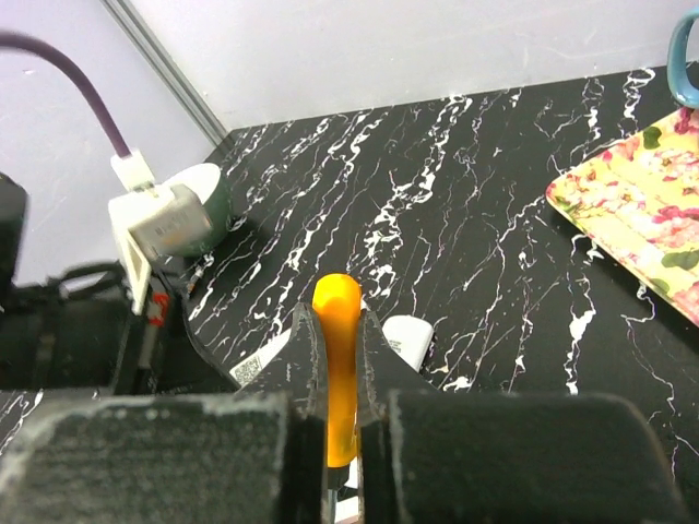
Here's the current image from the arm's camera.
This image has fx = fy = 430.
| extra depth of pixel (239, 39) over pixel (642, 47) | 23.2 centimeters |
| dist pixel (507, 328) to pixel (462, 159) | 24.0 centimeters |
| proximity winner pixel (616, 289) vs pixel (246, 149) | pixel (616, 289) |
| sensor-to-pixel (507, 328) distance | 34.5 centimeters |
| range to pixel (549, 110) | 49.9 centimeters |
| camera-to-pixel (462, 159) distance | 50.7 centimeters |
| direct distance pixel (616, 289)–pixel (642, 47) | 31.5 centimeters |
